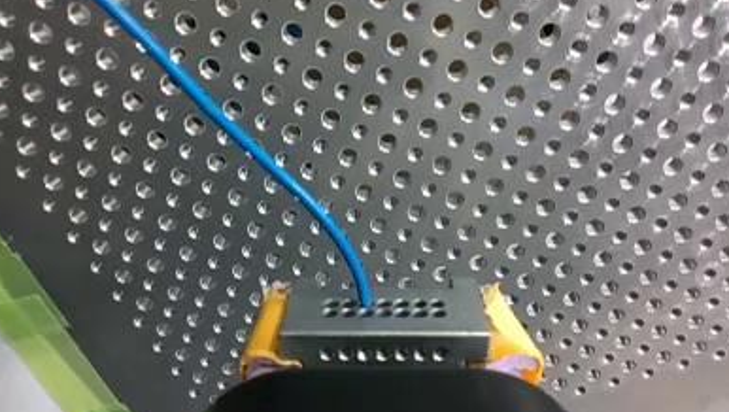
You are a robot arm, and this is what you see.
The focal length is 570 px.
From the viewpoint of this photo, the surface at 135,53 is 25 cm away.
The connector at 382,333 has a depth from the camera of 11 cm.
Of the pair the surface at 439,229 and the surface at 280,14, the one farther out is the surface at 439,229.
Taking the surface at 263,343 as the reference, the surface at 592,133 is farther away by 15 cm.
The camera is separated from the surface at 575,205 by 28 cm.
